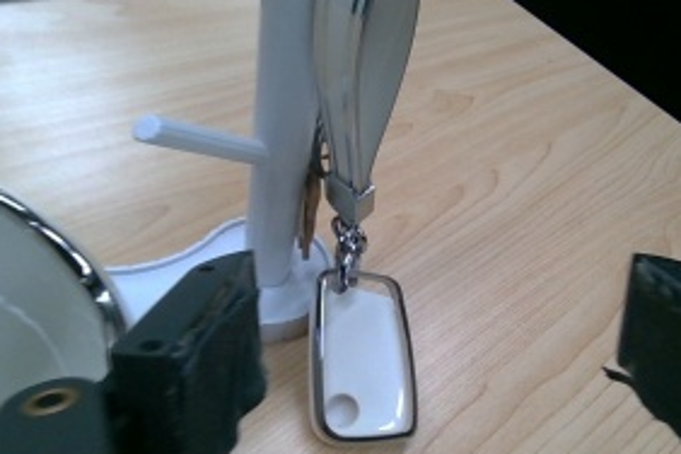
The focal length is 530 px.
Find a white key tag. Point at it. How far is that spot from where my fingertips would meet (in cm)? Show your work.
Where the fingertips would meet: pixel (433, 312), depth ≈ 11.4 cm
White key tag: pixel (361, 356), depth ≈ 20.3 cm
Ahead = object depth - fingertip depth = 20.3 - 11.4 = 8.9 cm
Right of the fingertips ≈ -2.0 cm
Down from the fingertips ≈ 2.3 cm
Distance = √(ahead² + right² + down²) = √(8.9² + (-2.0)² + 2.3²) = 9.4 cm
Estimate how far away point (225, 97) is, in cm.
30.4
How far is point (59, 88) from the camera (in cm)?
27.3
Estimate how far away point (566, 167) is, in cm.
35.9
